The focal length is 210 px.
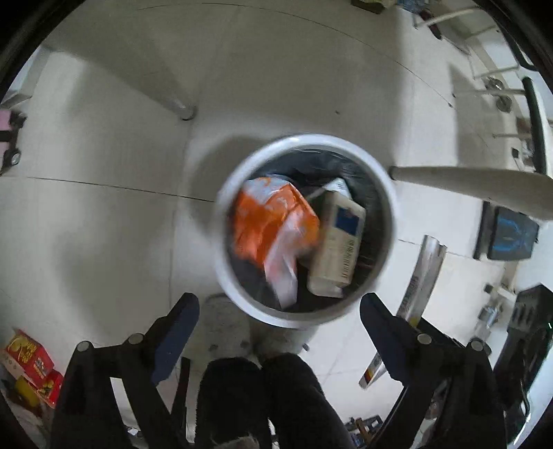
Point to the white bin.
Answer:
(306,231)

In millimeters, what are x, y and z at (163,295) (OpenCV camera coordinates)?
(-280, 149, 459)

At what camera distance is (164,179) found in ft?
1.303

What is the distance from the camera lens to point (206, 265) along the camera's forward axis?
18.13 inches

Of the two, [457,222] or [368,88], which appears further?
[457,222]

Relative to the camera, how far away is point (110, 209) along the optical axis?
38.2 cm

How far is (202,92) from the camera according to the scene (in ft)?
1.176

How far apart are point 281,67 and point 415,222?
538mm

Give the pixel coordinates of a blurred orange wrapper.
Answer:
(272, 221)

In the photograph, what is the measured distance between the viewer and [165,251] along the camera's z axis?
43.6 centimetres

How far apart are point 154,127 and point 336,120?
40.7cm

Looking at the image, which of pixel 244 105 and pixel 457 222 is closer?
pixel 244 105

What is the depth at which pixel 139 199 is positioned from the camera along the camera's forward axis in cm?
39.5

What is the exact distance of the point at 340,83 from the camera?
1.305 ft

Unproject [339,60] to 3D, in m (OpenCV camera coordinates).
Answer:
(0.157, -0.435, 0.380)

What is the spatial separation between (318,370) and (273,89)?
80.3 centimetres

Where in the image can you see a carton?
[339,241]

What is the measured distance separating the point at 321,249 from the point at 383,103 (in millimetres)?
454

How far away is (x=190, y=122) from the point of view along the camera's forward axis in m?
0.376
